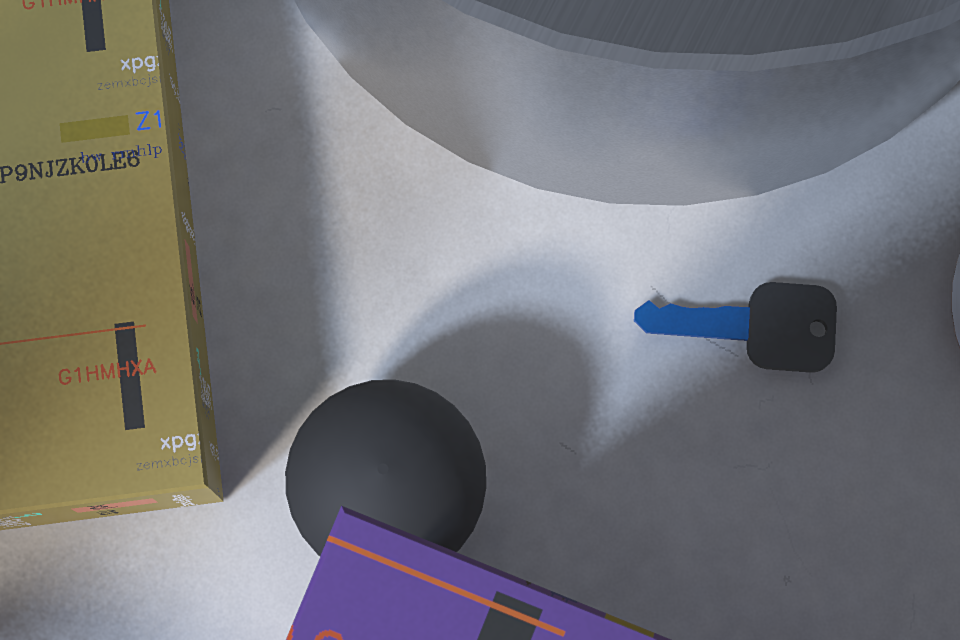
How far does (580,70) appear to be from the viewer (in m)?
0.393

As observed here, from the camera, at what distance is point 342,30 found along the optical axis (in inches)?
18.18

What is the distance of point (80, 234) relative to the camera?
0.461 meters

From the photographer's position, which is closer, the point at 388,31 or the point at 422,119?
the point at 388,31

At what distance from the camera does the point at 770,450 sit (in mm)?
486

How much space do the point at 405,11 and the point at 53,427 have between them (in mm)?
120

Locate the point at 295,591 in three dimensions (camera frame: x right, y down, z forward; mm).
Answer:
(-41, 60, 479)

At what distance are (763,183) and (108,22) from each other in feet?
0.485

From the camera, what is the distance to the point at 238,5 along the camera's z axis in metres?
0.503

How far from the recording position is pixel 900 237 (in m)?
0.495

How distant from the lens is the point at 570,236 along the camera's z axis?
19.46 inches

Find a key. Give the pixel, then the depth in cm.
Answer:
(759,325), 48.8 cm

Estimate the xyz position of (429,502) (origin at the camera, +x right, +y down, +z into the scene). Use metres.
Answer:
(-0.010, 0.037, 0.444)

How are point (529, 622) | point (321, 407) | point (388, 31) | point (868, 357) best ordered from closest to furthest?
point (529, 622) → point (388, 31) → point (321, 407) → point (868, 357)

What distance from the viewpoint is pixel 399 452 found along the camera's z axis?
0.443m

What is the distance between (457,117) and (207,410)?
3.28 inches

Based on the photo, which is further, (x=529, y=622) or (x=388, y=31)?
(x=388, y=31)

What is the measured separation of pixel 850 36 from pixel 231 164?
0.145 meters
